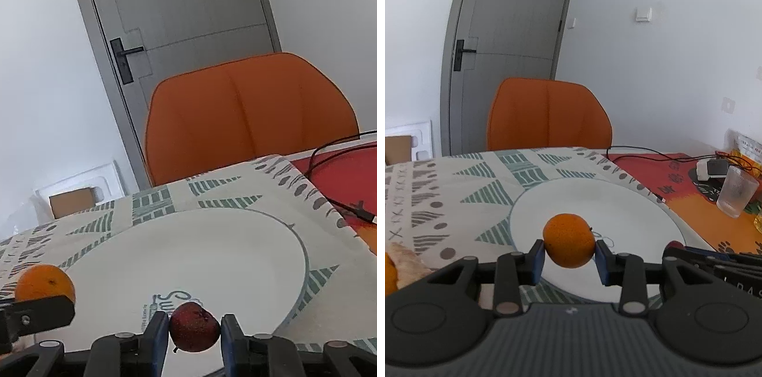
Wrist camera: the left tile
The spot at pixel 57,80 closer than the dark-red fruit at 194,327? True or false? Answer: false
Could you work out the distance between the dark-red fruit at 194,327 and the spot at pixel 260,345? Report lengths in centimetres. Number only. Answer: 3.3
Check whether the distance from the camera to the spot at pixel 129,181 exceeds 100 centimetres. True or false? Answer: true
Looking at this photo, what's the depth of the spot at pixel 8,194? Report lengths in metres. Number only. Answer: 1.718
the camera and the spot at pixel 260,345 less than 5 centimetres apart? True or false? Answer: false
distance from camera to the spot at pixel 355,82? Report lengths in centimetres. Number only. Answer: 105.5
